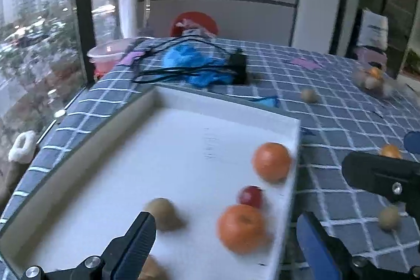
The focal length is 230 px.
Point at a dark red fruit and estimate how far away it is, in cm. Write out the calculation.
Position in the image: (251, 196)
Edges: (239, 192), (263, 199)
Size in the image = √((263 − 239)² + (199 − 192)²) = 25 px
Actual size ≈ 2.1 cm
Distance = focal length × actual size / size in the image = 230 × 2.1 / 25 = 19.3 cm
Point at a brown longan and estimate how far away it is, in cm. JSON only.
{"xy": [161, 208], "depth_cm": 16.8}
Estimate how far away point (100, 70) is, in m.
0.970
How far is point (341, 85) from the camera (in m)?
0.455
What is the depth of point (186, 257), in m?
0.162
